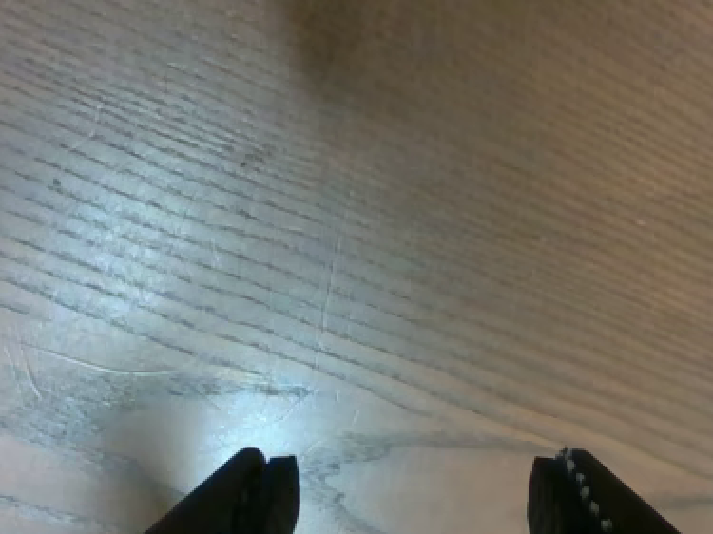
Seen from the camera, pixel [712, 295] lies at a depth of 23 centimeters.
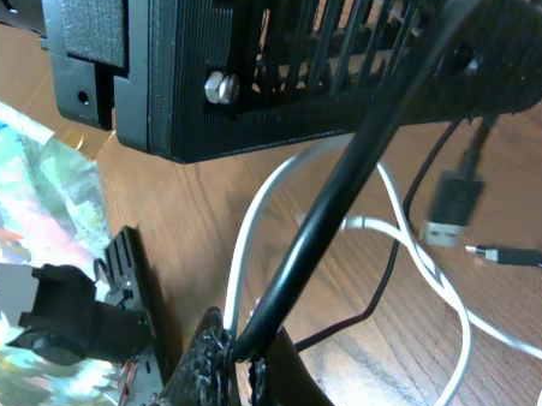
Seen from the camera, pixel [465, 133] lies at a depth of 35 centimeters.
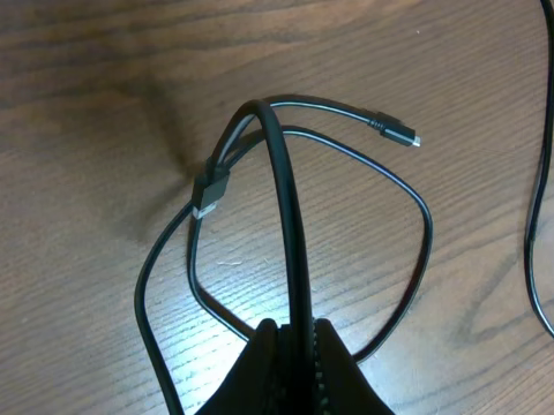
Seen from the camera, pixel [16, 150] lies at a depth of 20 centimeters.
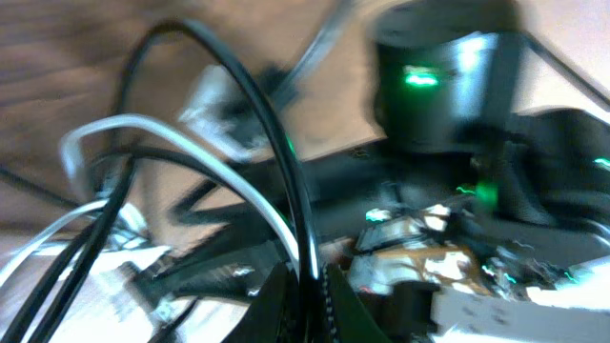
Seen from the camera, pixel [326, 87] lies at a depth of 57 centimeters.
